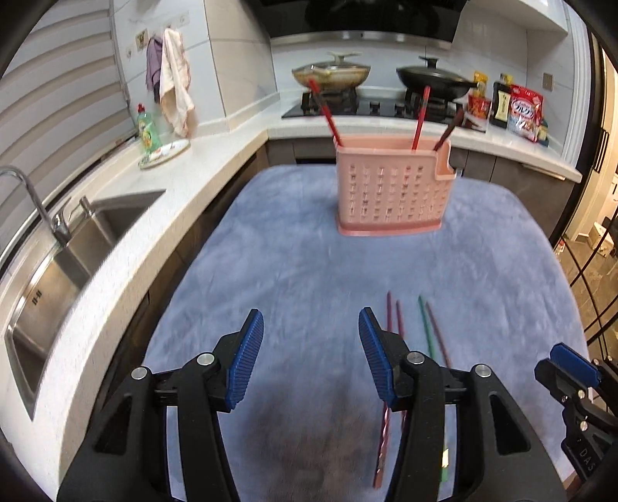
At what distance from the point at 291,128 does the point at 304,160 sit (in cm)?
12.7

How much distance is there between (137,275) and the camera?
288 millimetres

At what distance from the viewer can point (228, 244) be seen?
1.282 feet

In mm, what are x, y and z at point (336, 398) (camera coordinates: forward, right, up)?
(212, 27, -154)

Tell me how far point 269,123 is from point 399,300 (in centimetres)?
71.6

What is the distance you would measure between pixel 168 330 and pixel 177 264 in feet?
0.525

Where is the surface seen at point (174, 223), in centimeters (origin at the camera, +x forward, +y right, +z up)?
(36.6, -23.7, 4.8)

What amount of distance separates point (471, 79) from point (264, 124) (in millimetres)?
1121

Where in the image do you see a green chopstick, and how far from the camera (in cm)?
(426, 328), 25.6 cm

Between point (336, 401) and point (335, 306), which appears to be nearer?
point (336, 401)

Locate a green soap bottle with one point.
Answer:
(149, 129)

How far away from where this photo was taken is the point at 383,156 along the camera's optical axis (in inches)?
11.03

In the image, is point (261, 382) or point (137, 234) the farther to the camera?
point (137, 234)

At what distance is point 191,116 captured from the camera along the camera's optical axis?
692 millimetres

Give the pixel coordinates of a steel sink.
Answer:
(66, 270)

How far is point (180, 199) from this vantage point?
0.416 m

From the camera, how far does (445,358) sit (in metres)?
0.224

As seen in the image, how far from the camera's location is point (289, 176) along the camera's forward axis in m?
0.540

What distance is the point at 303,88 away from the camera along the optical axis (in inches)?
41.87

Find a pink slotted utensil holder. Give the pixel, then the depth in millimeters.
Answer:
(390,189), 318 millimeters

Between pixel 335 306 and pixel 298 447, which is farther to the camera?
pixel 335 306

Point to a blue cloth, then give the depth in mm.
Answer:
[290, 251], 367 mm
